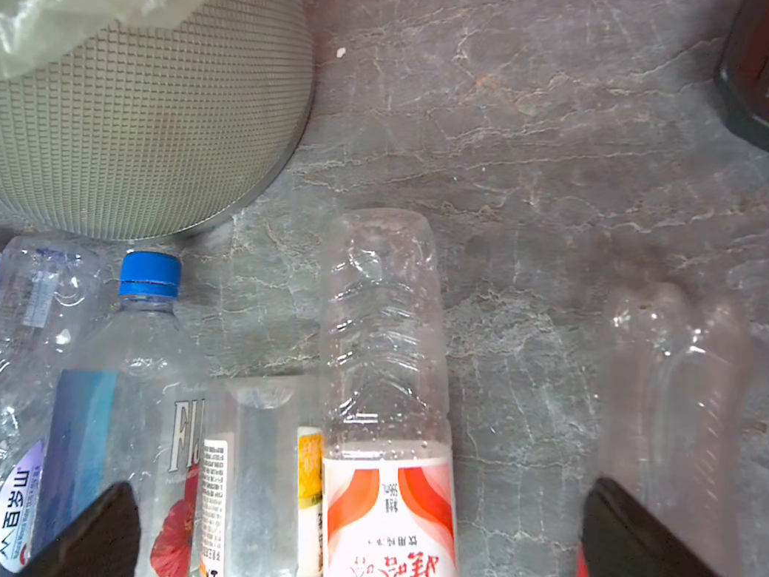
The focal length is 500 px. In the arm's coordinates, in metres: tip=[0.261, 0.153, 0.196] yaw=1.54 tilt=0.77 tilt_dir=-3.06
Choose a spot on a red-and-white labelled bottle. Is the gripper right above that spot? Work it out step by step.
Red-and-white labelled bottle: at (386, 511)
Where the gripper would land: (389, 450)
Gap right in the image ≈ -0.001 m
Gap up in the image ≈ -0.022 m
Image right, in the arm's axes = (cos(yaw), sin(yaw)) = (cos(1.54), sin(1.54)) = (0.031, 1.000)
Image up, in the arm's axes = (-sin(yaw), cos(yaw)) = (-1.000, 0.031)
Move = gap right · image right + gap up · image up = -0.001 · (0.031, 1.000) + (-0.022) · (-1.000, 0.031) = (0.022, -0.002) m
New position = tip + move = (0.261, 0.153) + (0.022, -0.002) = (0.283, 0.151) m
Distance to move = √(0.022² + (-0.002)²) = 0.022 m
Lined up (within 0.02 m)? 0.022 ≥ 0.02, so no
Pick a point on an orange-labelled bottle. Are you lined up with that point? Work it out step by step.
Orange-labelled bottle: at (262, 525)
Where the gripper would land: (389, 450)
Gap right in the image ≈ -0.056 m
Gap up in the image ≈ -0.031 m
Image right, in the arm's axes = (cos(yaw), sin(yaw)) = (cos(1.54), sin(1.54)) = (0.031, 1.000)
Image up, in the arm's axes = (-sin(yaw), cos(yaw)) = (-1.000, 0.031)
Move = gap right · image right + gap up · image up = -0.056 · (0.031, 1.000) + (-0.031) · (-1.000, 0.031) = (0.029, -0.057) m
New position = tip + move = (0.261, 0.153) + (0.029, -0.057) = (0.290, 0.096) m
Distance to move = √(0.029² + (-0.057)²) = 0.064 m
Lined up (within 0.02 m)? 0.064 ≥ 0.02, so no
